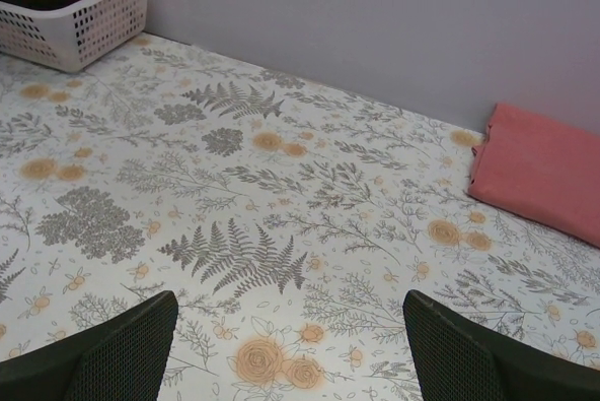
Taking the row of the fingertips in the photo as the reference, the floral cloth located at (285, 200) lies above it.
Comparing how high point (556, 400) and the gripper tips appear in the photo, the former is lower.
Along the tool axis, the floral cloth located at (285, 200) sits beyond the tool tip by 0.272 m.
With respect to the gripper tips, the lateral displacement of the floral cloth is 0.010 m to the left.
